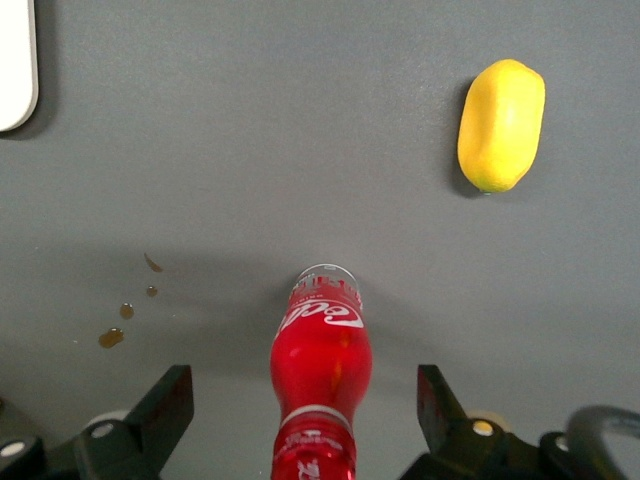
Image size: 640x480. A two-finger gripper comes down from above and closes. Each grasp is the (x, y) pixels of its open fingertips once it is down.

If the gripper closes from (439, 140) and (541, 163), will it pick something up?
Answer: Yes

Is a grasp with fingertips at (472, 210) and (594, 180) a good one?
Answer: No

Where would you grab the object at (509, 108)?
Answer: [[430, 138], [557, 122]]

